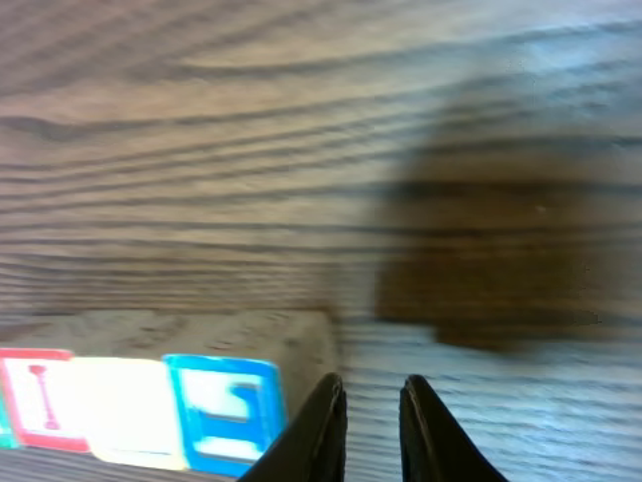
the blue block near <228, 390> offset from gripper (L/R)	3.1 cm left
